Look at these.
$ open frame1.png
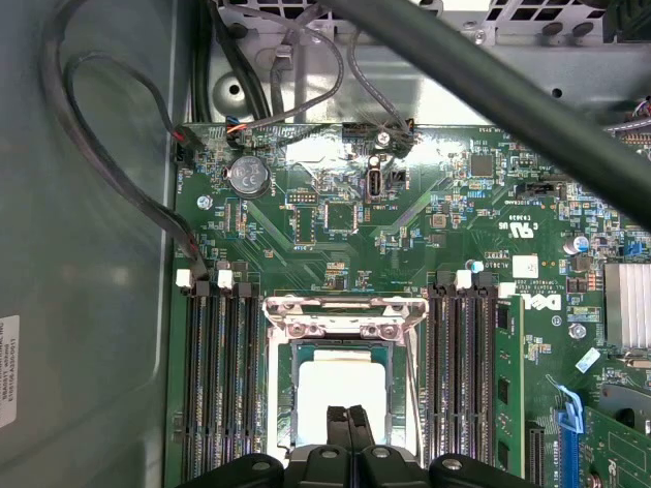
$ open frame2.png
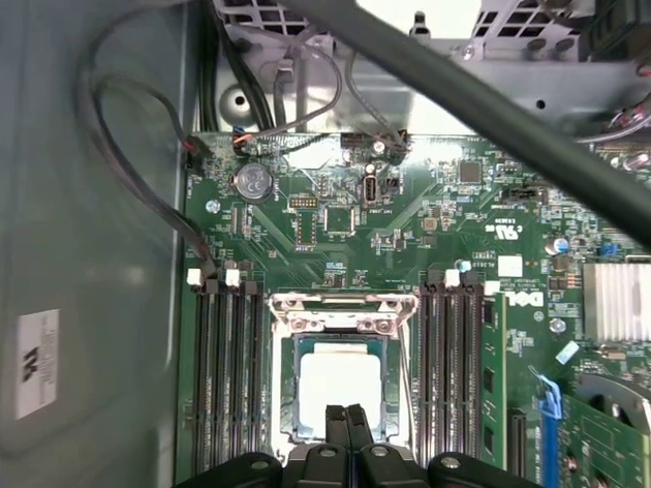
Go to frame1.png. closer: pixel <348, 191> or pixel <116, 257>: Pixel <116, 257>.
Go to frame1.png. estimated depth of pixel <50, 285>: 12.8 cm.
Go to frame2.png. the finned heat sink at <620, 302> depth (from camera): 21.2 cm.
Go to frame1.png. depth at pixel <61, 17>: 12.8 cm.
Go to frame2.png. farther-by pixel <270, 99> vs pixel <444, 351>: 3.5 cm.
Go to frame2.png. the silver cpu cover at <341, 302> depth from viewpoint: 22.5 cm.
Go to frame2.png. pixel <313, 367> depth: 21.5 cm.
